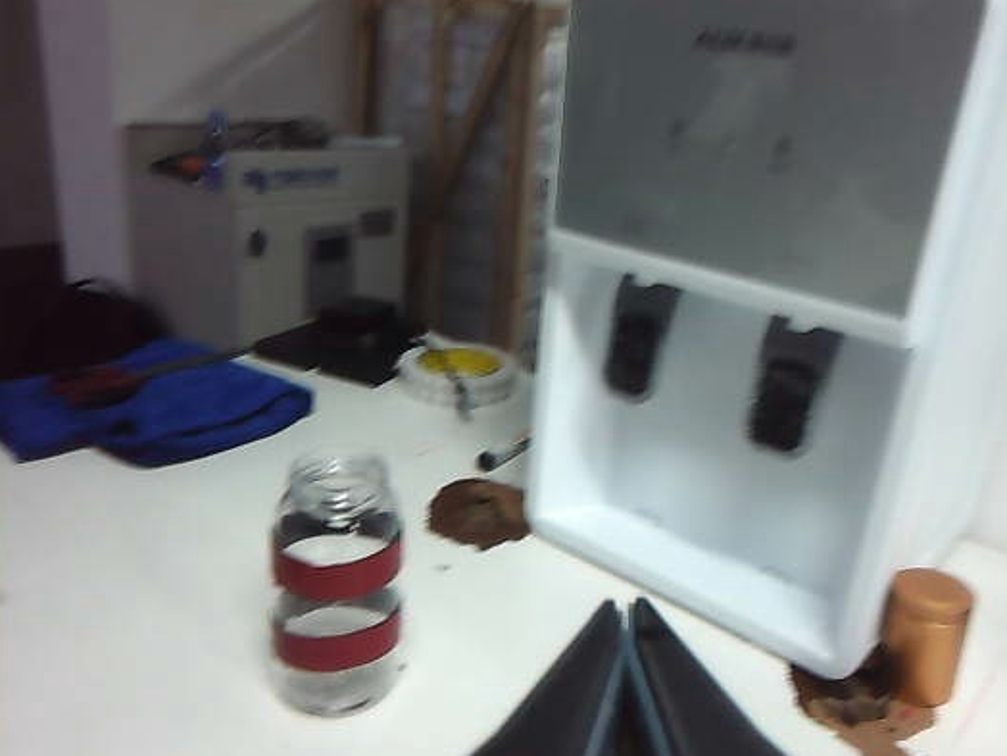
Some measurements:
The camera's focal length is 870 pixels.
**Moving the bottle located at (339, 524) horizontally to reach the copper cylinder: right or left?**
right

**Does the copper cylinder need to move down or up in the image so that it reaches the blue cloth located at (198, 412)?**
up

**When the blue cloth located at (198, 412) is moved to the copper cylinder, does it go right or left in the photo?**
right

**Looking at this image, is the bottle too wide for a gripper whose fingers open to 3 cm? Write 1 for yes and 0 for no.**
1

**Toward the bottle: does the blue cloth located at (198, 412) go closer to the camera or farther from the camera?**
closer

